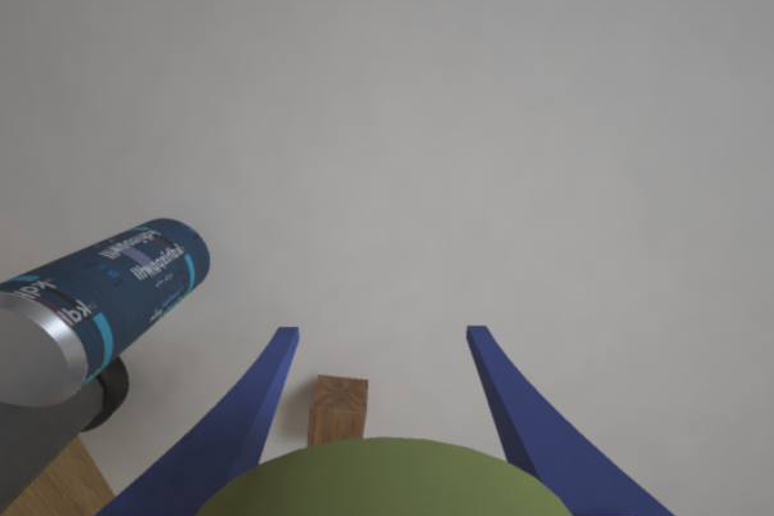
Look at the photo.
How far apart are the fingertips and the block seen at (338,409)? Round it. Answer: 16 centimeters.
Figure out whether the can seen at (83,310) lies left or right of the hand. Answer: Left.
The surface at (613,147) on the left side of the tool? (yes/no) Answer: No.
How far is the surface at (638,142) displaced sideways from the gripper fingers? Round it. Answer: Right 17 centimeters.
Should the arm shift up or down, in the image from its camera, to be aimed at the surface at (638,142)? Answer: Up.
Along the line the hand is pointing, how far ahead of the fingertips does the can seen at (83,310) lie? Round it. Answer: 2 centimeters.
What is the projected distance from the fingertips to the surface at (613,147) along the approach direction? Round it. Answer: 14 centimeters.
